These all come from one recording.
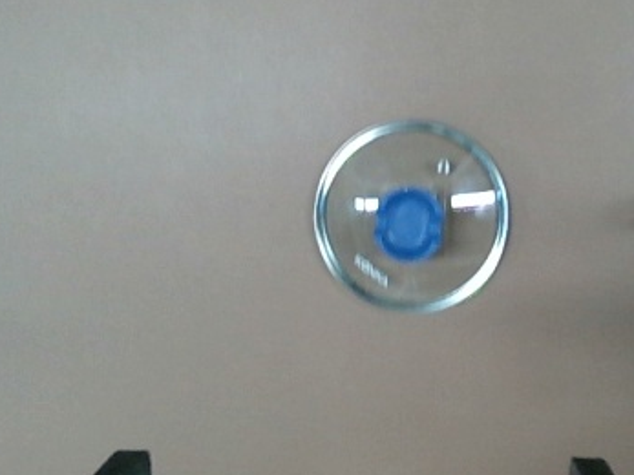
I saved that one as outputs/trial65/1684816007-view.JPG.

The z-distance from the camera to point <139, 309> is 68.4cm.
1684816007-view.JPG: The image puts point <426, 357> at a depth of 64.6cm.
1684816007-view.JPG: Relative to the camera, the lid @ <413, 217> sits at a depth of 57.6cm.
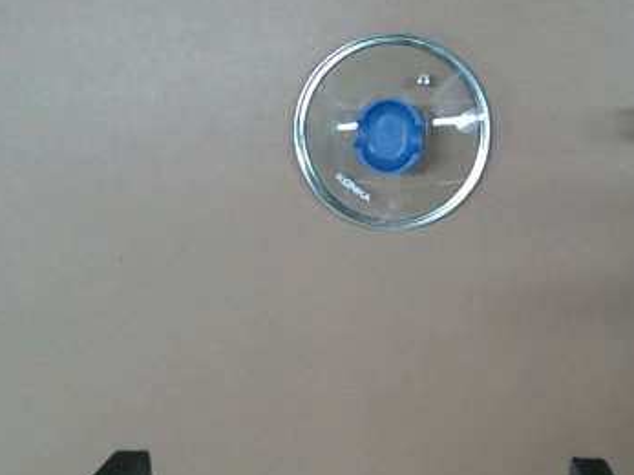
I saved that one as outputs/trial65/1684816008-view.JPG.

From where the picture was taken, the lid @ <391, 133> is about 57.3cm away.
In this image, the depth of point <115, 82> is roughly 65.7cm.
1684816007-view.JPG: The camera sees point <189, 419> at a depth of 69.1cm.
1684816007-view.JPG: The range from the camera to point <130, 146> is 66.5cm.
